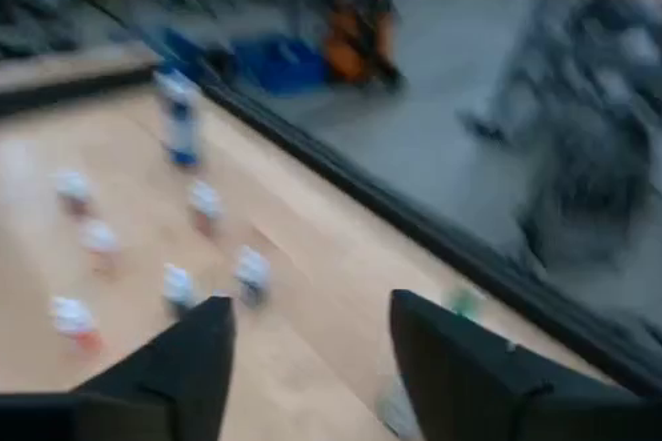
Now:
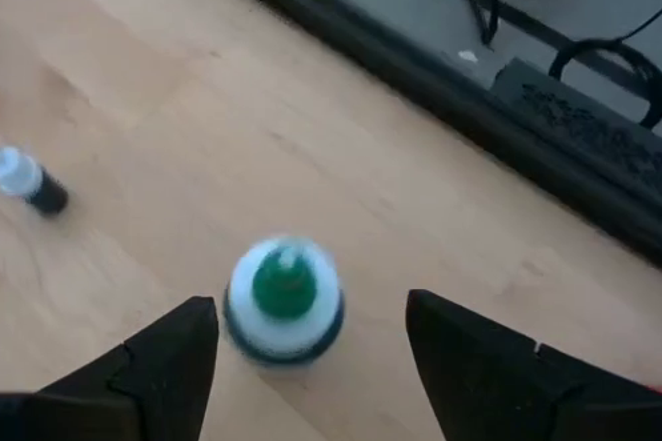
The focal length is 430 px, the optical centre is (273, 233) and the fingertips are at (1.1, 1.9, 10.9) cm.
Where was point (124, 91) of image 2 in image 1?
[301, 249]
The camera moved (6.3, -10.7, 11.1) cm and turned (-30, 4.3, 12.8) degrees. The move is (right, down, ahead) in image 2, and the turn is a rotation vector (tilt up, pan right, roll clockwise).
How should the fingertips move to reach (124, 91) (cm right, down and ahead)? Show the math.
Match in image 1: (301, 249)
Lens distortion: small
Corrected for the turn = (301, 249) rotated by (30, -4.3, -12.8) degrees = (245, 4)
Parallax in x = 245 - 124 = 121 px
Pixels from centre = 245 - 273 = -28 px
Depth = (focal length * move right - pixels from centre * move ahead) / parallax = (430 * 6.3 - (-28) * 11.1) / 121 = (2709 - (-310.8)) / 121 = 3019.8 / 121 = 25.0 cm
Right of the camera = (x - centre x) * depth / focal length = (124 - 273) * 25.0 / 430 = -8.7 cm
Down from the camera = (y - centre y) * depth / focal length = (91 - 233) * 25.0 / 430 = -8.3 cm
From the fingertips = (right, down, depth) - fingertips = (-8.7, -8.3, 25.0) - (1.1, 1.9, 10.9) = (-9.8, -10.2, 14.1) cm
Would the fingertips close on that exact spot? no
